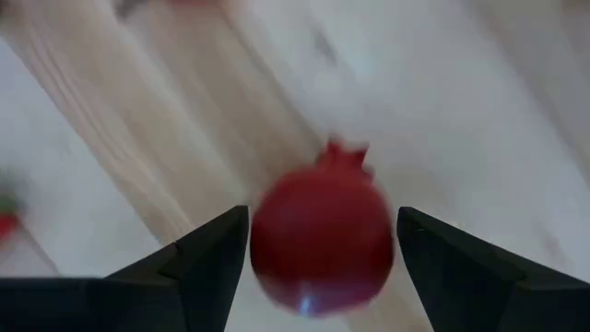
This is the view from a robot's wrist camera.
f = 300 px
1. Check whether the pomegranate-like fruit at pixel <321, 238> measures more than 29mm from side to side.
Yes
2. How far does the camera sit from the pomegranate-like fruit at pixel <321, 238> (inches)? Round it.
Its depth is about 3in.
